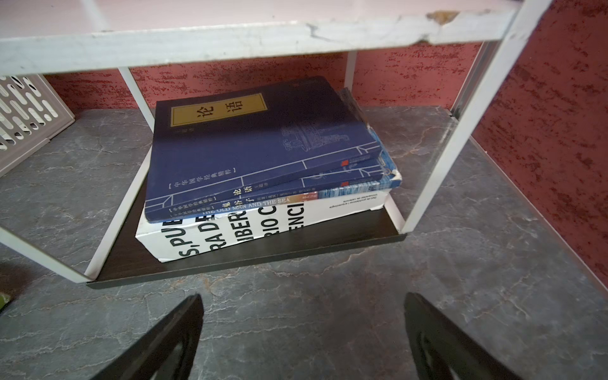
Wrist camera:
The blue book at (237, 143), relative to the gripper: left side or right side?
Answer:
Left
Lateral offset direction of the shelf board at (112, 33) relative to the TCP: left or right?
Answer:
Left
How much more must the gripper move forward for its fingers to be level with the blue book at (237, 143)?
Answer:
Around 4.6 in
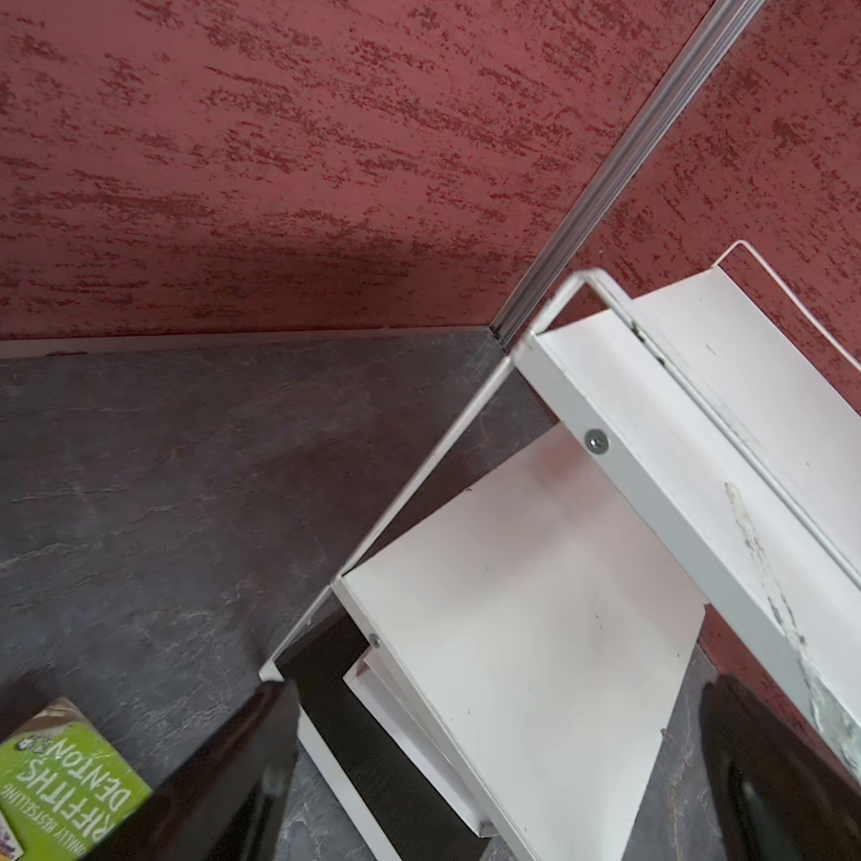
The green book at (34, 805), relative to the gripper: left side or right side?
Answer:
Left
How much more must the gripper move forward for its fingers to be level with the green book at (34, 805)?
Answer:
Around 2.9 in
